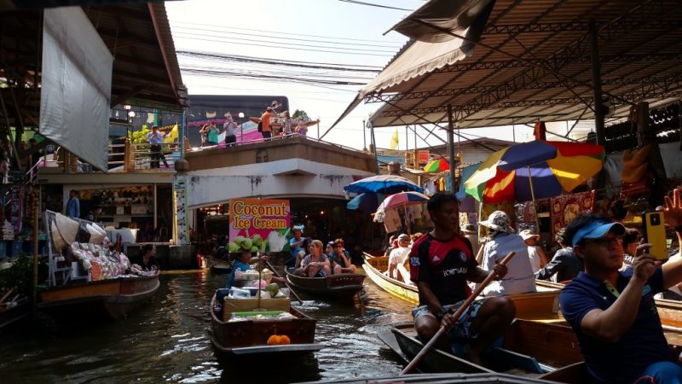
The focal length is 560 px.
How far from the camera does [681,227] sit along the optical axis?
3137 millimetres

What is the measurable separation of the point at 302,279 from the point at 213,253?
37.5ft

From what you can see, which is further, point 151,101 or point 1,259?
point 151,101

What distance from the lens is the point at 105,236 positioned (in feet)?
42.7

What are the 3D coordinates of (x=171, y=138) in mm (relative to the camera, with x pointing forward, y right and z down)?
(30781, -9255, -2914)

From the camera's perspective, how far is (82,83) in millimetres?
8508

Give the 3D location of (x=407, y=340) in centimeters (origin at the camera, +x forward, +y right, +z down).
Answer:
(572, 68, 151)

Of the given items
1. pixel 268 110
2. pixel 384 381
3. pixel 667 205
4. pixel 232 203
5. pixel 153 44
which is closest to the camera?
pixel 384 381

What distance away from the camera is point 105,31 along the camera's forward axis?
10.8 metres

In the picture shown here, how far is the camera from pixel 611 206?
10602 millimetres

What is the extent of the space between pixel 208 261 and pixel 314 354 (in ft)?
56.2

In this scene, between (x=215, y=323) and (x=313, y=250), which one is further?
(x=313, y=250)

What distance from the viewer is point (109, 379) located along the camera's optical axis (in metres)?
6.94

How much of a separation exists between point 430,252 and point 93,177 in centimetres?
1775

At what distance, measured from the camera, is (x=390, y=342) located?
664 centimetres

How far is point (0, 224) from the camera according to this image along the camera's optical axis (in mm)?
10812

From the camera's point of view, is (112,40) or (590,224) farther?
(112,40)

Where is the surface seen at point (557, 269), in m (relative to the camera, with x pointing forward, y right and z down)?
(8.05, 3.10, 1.10)

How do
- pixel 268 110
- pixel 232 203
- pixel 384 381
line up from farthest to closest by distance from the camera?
1. pixel 268 110
2. pixel 232 203
3. pixel 384 381

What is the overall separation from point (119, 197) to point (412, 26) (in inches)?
661

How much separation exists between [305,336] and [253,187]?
54.6 feet

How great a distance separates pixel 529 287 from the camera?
6594 mm

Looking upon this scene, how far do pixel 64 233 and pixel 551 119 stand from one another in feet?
54.6
